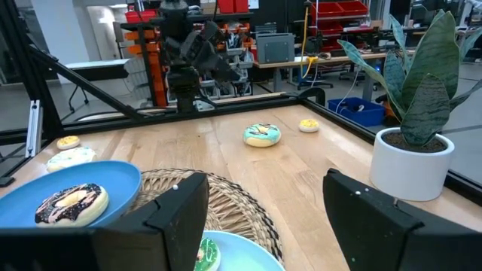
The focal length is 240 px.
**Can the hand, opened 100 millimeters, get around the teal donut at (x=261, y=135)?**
yes

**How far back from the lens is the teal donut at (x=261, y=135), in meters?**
Its depth is about 0.517 meters.

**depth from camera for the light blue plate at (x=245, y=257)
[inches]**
Looks like 10.0 inches.

